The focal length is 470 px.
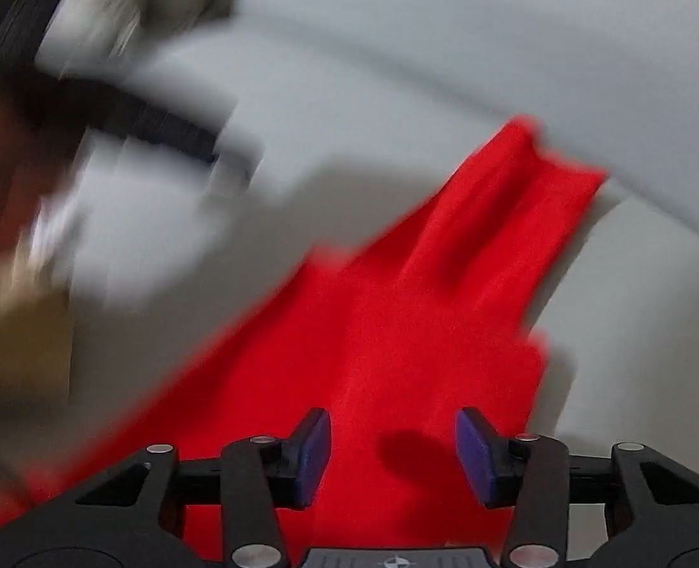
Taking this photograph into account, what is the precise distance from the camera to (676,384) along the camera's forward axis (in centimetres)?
23.5

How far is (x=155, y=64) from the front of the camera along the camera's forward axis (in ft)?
2.007

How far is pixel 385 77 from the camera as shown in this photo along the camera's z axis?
0.488 meters

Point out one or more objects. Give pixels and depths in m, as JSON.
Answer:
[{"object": "red garment", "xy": [411, 330], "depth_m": 0.263}]

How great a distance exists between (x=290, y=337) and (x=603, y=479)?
0.695ft

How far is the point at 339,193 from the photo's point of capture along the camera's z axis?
0.366 meters

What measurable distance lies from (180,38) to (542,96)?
0.566m

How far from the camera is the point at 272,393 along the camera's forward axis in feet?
0.827

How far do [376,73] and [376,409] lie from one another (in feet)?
1.294

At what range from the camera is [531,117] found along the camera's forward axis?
39.3 centimetres

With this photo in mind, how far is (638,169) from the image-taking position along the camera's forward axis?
337mm

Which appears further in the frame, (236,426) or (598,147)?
(598,147)

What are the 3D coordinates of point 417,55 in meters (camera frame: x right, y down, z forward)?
(0.066, -0.242, 0.454)

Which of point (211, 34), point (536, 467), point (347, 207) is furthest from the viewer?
point (211, 34)

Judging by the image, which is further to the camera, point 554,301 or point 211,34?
point 211,34

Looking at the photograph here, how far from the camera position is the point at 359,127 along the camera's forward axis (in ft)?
1.394

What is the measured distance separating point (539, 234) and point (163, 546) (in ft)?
0.984

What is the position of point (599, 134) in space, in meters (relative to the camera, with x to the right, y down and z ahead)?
(0.211, -0.133, 0.353)
